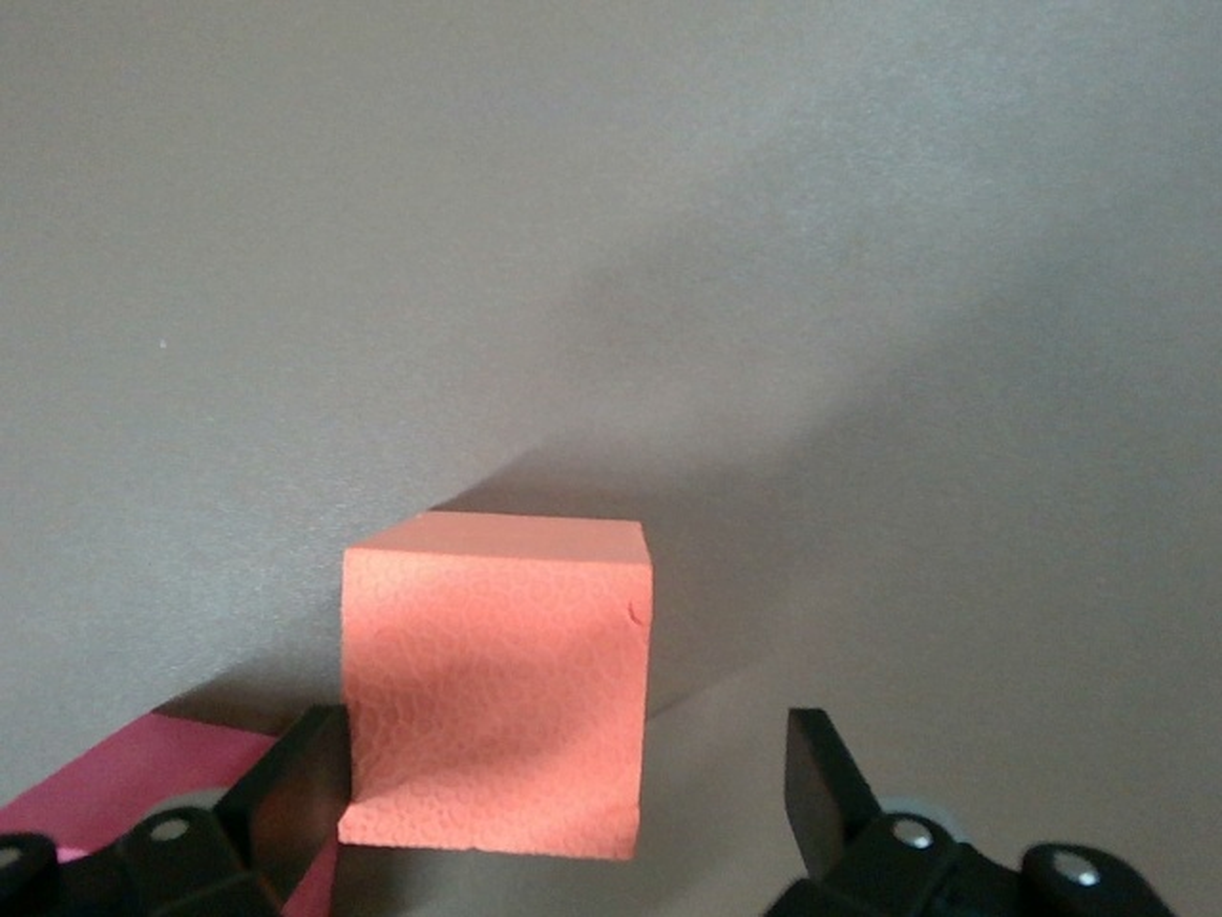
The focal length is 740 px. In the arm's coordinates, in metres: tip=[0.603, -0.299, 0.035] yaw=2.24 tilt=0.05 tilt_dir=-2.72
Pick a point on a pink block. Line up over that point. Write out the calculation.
Pink block: at (499, 629)
Where the gripper would land: (570, 746)
Gap right in the image: about -0.013 m
Gap up in the image: about 0.032 m
Image right, in the arm's axes = (cos(yaw), sin(yaw)) = (cos(2.24), sin(2.24)) = (-0.620, 0.784)
Image up, in the arm's axes = (-sin(yaw), cos(yaw)) = (-0.784, -0.620)
Move = gap right * image right + gap up * image up = -0.013 * (-0.620, 0.784) + 0.032 * (-0.784, -0.620) = (-0.017, -0.030) m
New position = tip + move = (0.603, -0.299) + (-0.017, -0.030) = (0.586, -0.329) m
Distance to move = sqrt((-0.017)^2 + (-0.030)^2) = 0.034 m
Lined up already (within 0.02 m)? 0.034 >= 0.02, so no
